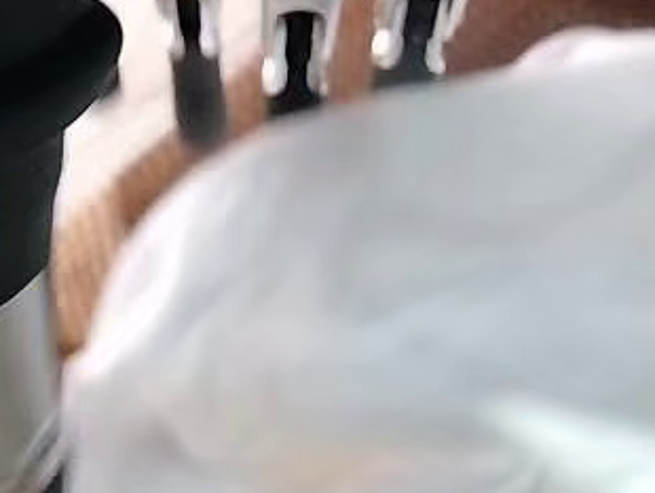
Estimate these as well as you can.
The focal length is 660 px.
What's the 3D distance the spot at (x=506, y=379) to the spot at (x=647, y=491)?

approximately 0.027 m

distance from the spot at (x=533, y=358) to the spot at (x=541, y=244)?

approximately 0.019 m

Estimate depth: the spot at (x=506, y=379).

approximately 0.115 m

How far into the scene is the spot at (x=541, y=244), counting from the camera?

approximately 0.118 m

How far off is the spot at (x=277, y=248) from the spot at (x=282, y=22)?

approximately 0.069 m

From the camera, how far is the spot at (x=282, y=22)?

approximately 0.154 m

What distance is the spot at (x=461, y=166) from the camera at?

approximately 0.115 m

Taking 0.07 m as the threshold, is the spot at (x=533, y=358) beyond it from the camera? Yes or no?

yes

